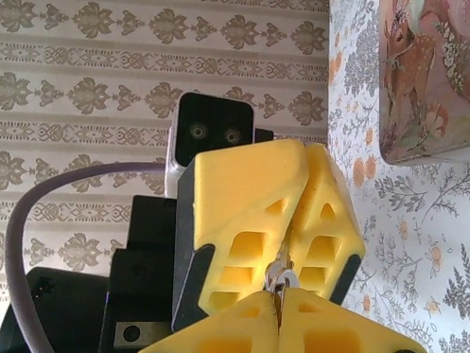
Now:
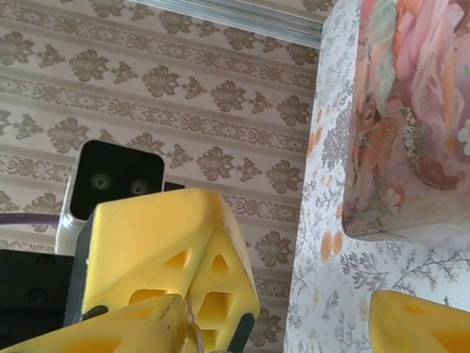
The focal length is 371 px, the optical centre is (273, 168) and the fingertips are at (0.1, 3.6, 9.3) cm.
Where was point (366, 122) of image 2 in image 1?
[397, 44]
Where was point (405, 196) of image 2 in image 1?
[448, 118]
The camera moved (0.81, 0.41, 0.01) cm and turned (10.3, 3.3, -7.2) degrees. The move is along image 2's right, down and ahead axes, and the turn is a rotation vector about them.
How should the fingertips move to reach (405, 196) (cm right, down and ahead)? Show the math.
In image 1: (448, 118)
Lens distortion: small
With the camera's turn undone = (448, 118) rotated by (-10.3, -3.3, 7.2) degrees = (423, 206)
Disparity in x = 423 − 405 = 18 px
Pixels from centre = 423 − 273 = 150 px
Depth = (focal length × move right − pixels from centre × move ahead) ÷ disparity = (371 × 0.81 − 150 × 0.01) ÷ 18 = (300.51 − 1.5) ÷ 18 = 299.01 ÷ 18 = 16.6 cm
Right of the camera = (x − centre x) × depth ÷ focal length = (405 − 273) × 16.6 ÷ 371 = 5.9 cm
Down from the camera = (y − centre y) × depth ÷ focal length = (196 − 168) × 16.6 ÷ 371 = 1.3 cm
Offset = (right, down, depth) − fingertips = (5.9, 1.3, 16.6) − (0.1, 3.6, 9.3) = (5.8, -2.3, 7.3) cm
Between the fingers? no
